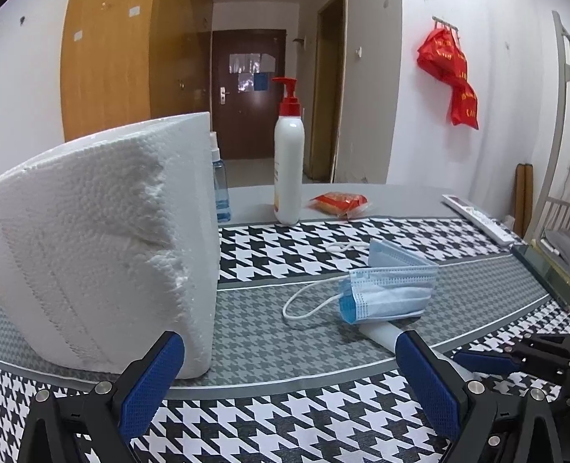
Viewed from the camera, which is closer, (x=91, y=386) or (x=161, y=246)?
(x=161, y=246)

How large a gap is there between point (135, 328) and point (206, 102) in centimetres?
356.0

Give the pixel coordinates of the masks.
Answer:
(387, 293)

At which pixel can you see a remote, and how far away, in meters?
(478,220), 0.376 meters

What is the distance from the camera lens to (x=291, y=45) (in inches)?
117.76

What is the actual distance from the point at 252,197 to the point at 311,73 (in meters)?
2.738

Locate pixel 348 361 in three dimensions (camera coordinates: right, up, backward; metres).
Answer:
(0.048, -0.098, -0.172)

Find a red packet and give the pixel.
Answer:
(338, 201)

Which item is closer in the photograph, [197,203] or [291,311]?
[197,203]

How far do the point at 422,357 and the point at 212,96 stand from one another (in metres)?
3.887

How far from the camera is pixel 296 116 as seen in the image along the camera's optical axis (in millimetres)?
306

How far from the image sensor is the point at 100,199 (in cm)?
8.4

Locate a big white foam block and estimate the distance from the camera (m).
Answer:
(100, 251), 0.094 m

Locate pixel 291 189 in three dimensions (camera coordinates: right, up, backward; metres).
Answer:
(0.009, 0.055, -0.330)

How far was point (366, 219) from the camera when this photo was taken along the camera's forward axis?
1.244 ft

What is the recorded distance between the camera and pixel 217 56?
9.630ft

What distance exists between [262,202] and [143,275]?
1.086 feet

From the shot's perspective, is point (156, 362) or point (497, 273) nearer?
point (156, 362)

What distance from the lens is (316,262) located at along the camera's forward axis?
0.284m

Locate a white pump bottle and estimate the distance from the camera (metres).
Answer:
(288, 168), 0.317 metres

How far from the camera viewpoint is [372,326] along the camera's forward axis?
7.46 inches

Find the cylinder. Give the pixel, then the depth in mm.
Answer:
(378,335), 185 mm

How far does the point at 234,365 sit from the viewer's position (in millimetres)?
169
